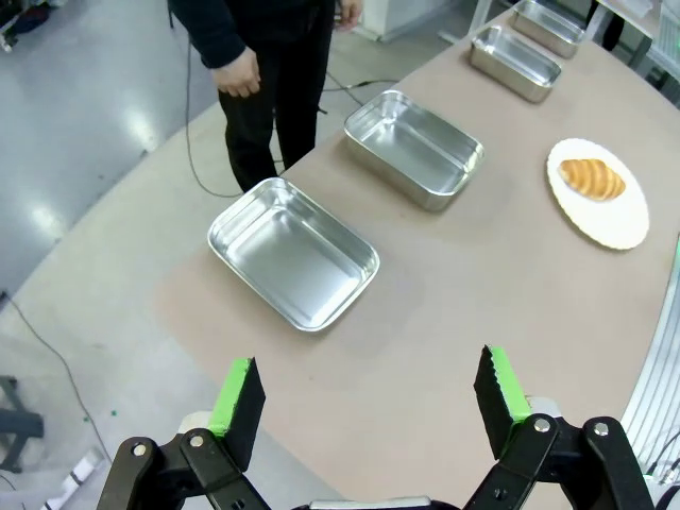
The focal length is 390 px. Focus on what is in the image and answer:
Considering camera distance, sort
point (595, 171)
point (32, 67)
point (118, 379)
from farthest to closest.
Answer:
point (32, 67), point (118, 379), point (595, 171)

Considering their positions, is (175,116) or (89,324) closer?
(89,324)

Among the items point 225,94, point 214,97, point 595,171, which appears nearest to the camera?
point 595,171

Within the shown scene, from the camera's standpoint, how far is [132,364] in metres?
1.283

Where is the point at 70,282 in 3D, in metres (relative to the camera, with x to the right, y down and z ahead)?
(-1.183, 0.094, 1.403)

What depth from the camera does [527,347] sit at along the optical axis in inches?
17.62

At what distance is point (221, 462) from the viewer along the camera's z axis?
8.2 cm

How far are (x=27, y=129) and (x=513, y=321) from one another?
2725mm

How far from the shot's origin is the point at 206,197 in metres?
1.575

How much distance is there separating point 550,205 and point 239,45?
0.637m

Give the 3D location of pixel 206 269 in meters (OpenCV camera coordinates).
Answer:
(-0.172, 0.011, 0.478)

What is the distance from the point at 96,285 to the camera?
4.602 ft

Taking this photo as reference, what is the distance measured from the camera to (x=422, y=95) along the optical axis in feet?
2.057

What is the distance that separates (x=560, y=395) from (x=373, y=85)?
1790 millimetres

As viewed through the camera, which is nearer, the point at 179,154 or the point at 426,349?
the point at 426,349

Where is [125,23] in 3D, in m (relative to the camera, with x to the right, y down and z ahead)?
(-1.606, -1.775, 2.180)

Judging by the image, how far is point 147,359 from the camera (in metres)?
1.295

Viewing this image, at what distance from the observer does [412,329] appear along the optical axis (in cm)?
45.4

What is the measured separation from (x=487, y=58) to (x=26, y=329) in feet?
6.384

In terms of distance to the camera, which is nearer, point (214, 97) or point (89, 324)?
point (89, 324)

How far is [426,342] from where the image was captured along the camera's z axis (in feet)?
1.471

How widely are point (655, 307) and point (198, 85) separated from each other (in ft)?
7.050

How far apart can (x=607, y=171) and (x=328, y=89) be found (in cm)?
157.6
